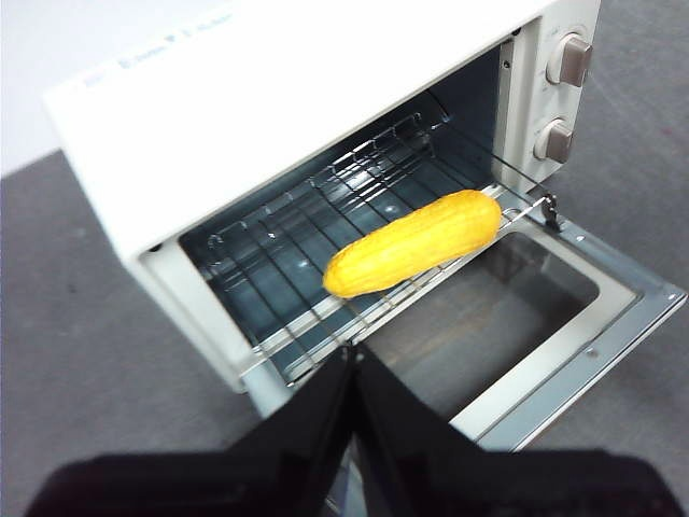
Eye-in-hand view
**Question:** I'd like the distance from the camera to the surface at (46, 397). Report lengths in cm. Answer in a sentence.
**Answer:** I'd estimate 43.6 cm.

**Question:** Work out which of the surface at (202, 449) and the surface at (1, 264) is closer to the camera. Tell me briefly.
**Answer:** The surface at (202, 449), by the look of it.

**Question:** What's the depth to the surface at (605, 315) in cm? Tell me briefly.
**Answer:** About 35.1 cm from the camera.

